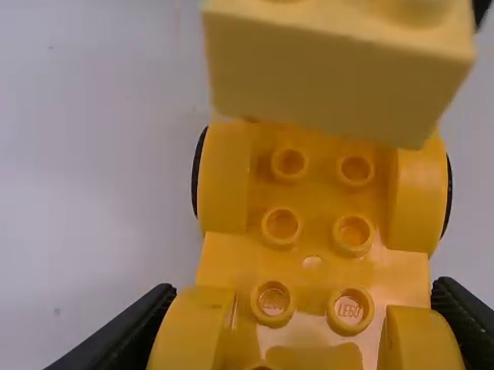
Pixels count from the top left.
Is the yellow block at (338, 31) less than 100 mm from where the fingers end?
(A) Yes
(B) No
(A) Yes
